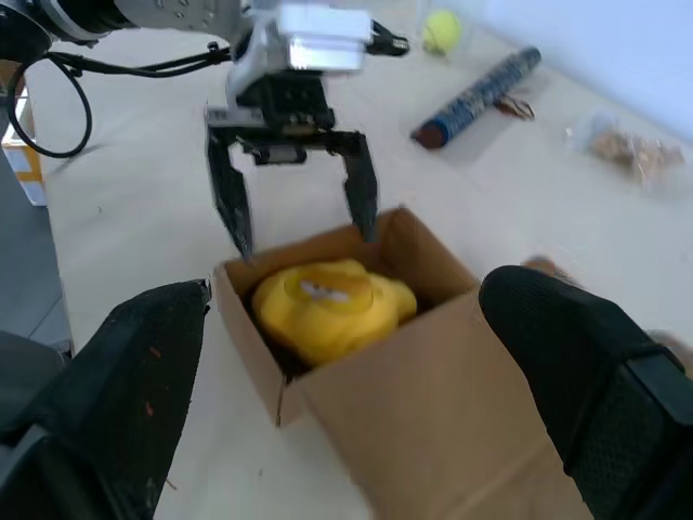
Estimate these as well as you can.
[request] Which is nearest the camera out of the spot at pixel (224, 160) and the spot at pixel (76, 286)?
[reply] The spot at pixel (224, 160)
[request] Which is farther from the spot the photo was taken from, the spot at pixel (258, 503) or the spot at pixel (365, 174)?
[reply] The spot at pixel (365, 174)
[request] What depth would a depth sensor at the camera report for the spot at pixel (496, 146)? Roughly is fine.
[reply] Approximately 515 mm
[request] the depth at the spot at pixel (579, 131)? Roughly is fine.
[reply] Approximately 536 mm
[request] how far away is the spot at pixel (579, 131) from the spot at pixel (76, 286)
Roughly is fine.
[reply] Approximately 576 mm
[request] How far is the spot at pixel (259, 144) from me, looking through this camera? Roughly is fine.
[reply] Approximately 253 mm
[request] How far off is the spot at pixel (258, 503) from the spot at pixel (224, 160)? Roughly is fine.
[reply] Approximately 183 mm
